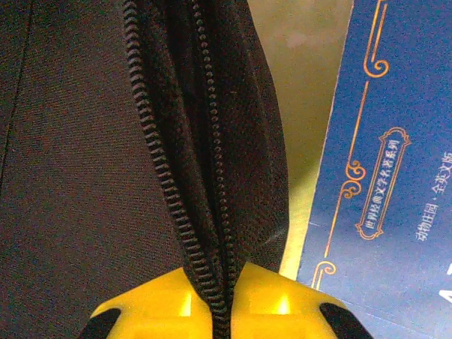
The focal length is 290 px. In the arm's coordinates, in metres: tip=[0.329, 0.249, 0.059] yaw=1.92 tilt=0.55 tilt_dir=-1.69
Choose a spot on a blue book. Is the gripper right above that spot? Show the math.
Blue book: pixel (392, 167)
Going straight down, the gripper lands at: (256, 234)
Error right in the picture ≈ 0.045 m
Error up in the picture ≈ 0.031 m
Picture right, in the arm's axes = (cos(yaw), sin(yaw)) = (cos(1.92), sin(1.92)) = (-0.342, 0.940)
Picture up, in the arm's axes = (-sin(yaw), cos(yaw)) = (-0.940, -0.342)
Move = error right × picture right + error up × picture up = 0.045 × (-0.342, 0.940) + 0.031 × (-0.940, -0.342) = (-0.045, 0.032) m
Target = tip + move = (0.329, 0.249) + (-0.045, 0.032) = (0.284, 0.281) m
Length of the move = √((-0.045)² + 0.032²) = 0.055 m
Lined up (within 0.02 m)? 0.055 ≥ 0.02, so no
